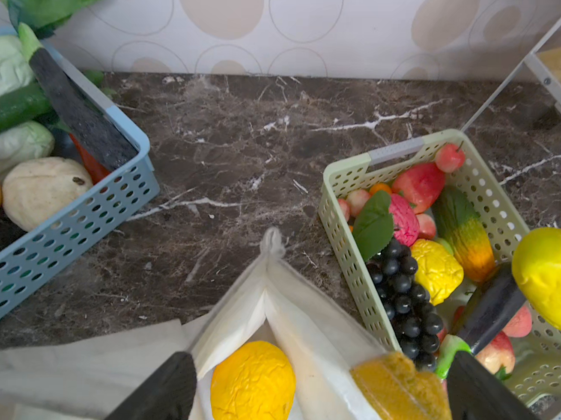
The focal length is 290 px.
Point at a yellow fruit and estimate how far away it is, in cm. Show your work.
Pixel: (253, 378)
Opposite edges: (210, 391), (294, 391)
Size in pixels = 294 - 210 = 84 px
Actual size ≈ 6.9 cm
Distance from the camera = focal length * actual size / size in pixels = 290 * 6.9 / 84 = 23.8 cm
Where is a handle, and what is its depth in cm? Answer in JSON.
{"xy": [393, 152], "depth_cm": 33.7}
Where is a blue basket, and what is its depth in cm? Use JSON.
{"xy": [76, 230], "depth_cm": 27.3}
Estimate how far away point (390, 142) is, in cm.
45.5
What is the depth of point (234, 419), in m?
0.225
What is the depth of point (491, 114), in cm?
53.0
